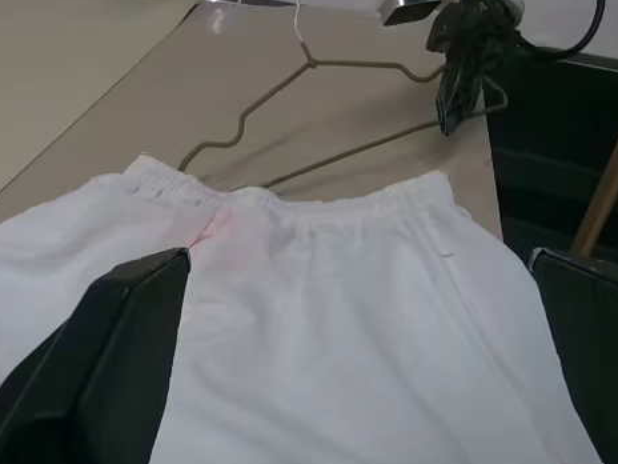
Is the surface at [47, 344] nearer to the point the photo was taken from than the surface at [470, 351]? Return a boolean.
True
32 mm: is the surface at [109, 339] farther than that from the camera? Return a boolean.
True
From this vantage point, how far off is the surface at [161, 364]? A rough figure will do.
About 88 mm.
